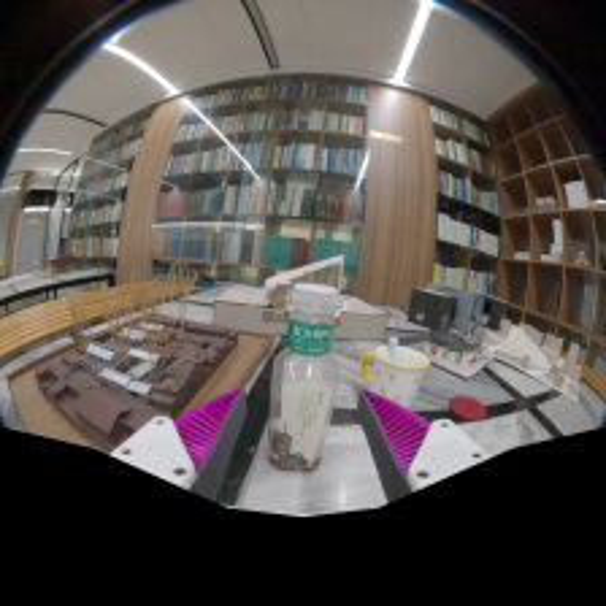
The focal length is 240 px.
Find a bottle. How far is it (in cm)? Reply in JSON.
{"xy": [304, 382], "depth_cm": 19.5}
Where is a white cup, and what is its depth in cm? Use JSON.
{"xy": [399, 382], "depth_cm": 33.3}
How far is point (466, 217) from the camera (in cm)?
268.6
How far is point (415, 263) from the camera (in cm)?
205.8
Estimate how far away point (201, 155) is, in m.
2.08
